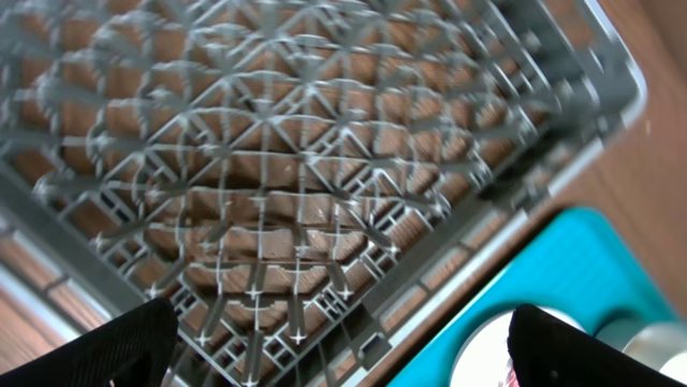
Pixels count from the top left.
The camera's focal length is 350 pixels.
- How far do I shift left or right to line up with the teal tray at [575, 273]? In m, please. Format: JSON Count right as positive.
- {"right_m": 0.285}
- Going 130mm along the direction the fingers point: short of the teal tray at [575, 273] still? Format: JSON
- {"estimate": true}
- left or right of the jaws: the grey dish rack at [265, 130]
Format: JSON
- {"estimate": "left"}
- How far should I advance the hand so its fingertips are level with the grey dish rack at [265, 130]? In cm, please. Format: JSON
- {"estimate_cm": 25.9}
